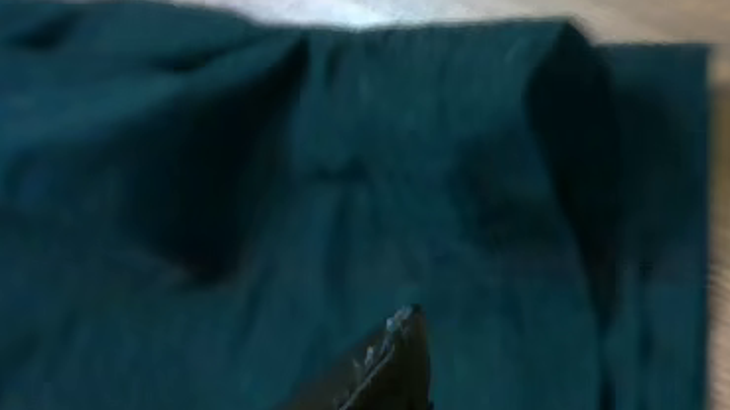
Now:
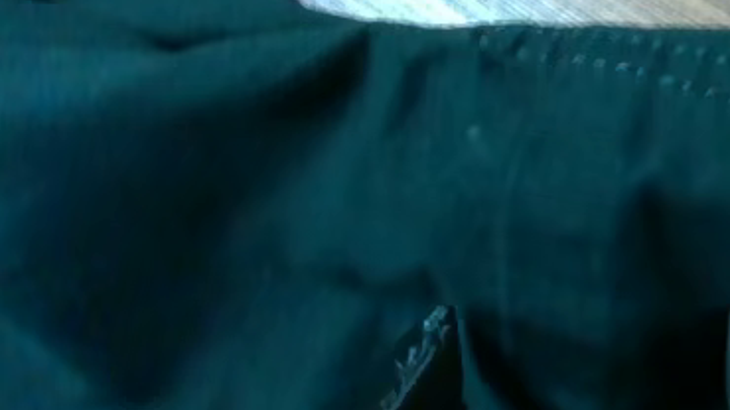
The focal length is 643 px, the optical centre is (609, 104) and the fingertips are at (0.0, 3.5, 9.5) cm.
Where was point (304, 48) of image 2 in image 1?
[269, 53]
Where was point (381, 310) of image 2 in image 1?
[346, 189]
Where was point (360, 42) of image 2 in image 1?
[301, 42]
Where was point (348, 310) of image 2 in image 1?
[329, 194]
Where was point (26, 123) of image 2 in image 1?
[104, 124]
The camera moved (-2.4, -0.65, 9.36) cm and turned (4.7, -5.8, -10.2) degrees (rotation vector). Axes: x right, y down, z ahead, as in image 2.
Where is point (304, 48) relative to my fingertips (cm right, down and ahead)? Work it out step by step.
Match in image 1: (269, 53)
Lens distortion: small
Without the rotation = (269, 53) rotated by (-4.7, 5.8, 10.2) degrees = (359, 56)
Parallax in x = 359 − 304 = 55 px
Pixels from centre = 359 − 609 = -250 px
Depth = (focal length × move right − pixels from centre × move ahead) ÷ parallax = (643 × (-2.4) − (-250) × 9.36) ÷ 55 = (-1543.2 − (-2340)) ÷ 55 = 796.8 ÷ 55 = 14.5 cm
Right of the camera = (x − centre x) × depth ÷ focal length = (304 − 609) × 14.5 ÷ 643 = -6.9 cm
Down from the camera = (y − centre y) × depth ÷ focal length = (48 − 104) × 14.5 ÷ 643 = -1.3 cm
From the fingertips = (right, down, depth) − fingertips = (-6.9, -1.3, 14.5) − (0.0, 3.5, 9.5) = (-6.9, -4.8, 5.0) cm
Is that point where the fingertips would close? no
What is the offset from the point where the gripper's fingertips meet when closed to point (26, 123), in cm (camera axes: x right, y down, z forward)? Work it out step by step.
Match in image 1: (104, 124)
Lens distortion: small
Without the rotation = (104, 124) rotated by (-4.7, 5.8, 10.2) degrees = (201, 95)
Parallax in x = 201 − 26 = 175 px
Pixels from centre = 201 − 609 = -408 px
Depth = (focal length × move right − pixels from centre × move ahead) ÷ parallax = (643 × (-2.4) − (-408) × 9.36) ÷ 175 = (-1543.2 − (-3818.88)) ÷ 175 = 2275.68 ÷ 175 = 13.0 cm
Right of the camera ≈ -12.0 cm
Down from the camera ≈ 0.4 cm
From the fingertips = (right, down, depth) − fingertips = (-12.0, 0.4, 13.0) − (0.0, 3.5, 9.5) = (-12.0, -3.1, 3.5) cm
Is that point where the fingertips would close? no
